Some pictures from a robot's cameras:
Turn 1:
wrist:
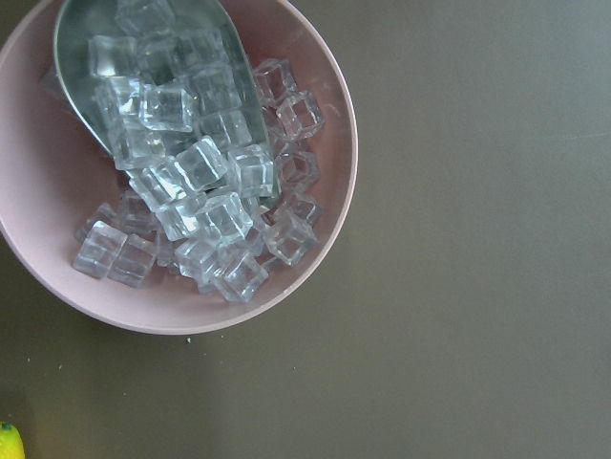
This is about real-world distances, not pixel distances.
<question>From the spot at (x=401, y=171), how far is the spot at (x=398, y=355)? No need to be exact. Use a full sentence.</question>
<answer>Between the spot at (x=401, y=171) and the spot at (x=398, y=355), the distance is 0.14 meters.</answer>
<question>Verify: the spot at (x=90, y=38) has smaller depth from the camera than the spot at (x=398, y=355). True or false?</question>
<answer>true</answer>
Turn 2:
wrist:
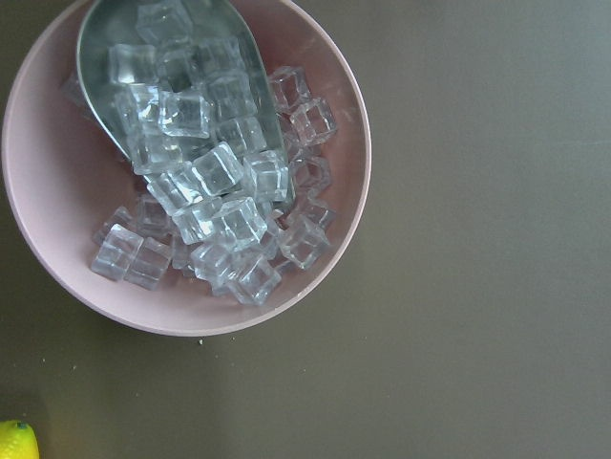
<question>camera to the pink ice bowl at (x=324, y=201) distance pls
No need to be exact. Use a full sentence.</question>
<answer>The camera is separated from the pink ice bowl at (x=324, y=201) by 0.29 meters.</answer>
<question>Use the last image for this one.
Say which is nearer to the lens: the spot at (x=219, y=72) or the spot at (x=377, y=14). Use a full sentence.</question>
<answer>Looking at the spot at (x=219, y=72) and the spot at (x=377, y=14), the camera sits closer to the spot at (x=219, y=72).</answer>
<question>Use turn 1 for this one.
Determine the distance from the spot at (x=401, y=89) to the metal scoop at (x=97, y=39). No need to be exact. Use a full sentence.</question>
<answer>distance from the spot at (x=401, y=89) to the metal scoop at (x=97, y=39) is roughly 0.21 meters</answer>
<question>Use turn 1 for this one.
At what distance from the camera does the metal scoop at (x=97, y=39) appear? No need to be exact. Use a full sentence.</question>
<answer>The distance between the camera and the metal scoop at (x=97, y=39) comes out to 0.23 meters.</answer>
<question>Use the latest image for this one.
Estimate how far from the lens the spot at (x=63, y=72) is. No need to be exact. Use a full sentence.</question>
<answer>Along the camera's viewing axis, the spot at (x=63, y=72) is 0.26 meters out.</answer>
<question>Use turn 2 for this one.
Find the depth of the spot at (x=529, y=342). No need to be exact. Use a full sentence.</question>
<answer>The distance from the camera to the spot at (x=529, y=342) is 0.36 meters.</answer>
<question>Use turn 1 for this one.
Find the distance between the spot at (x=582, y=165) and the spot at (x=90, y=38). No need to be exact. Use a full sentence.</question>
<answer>The 3D distance between the spot at (x=582, y=165) and the spot at (x=90, y=38) comes to 0.36 meters.</answer>
